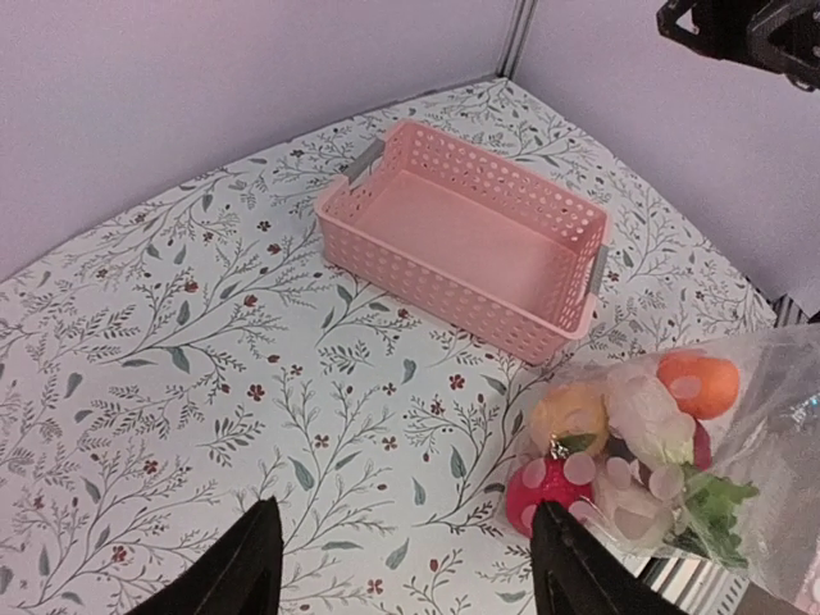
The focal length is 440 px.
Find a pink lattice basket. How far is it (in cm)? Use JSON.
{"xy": [451, 227], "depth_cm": 54.2}
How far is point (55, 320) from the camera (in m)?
0.397
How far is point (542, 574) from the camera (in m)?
0.085
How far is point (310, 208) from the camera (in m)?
0.536
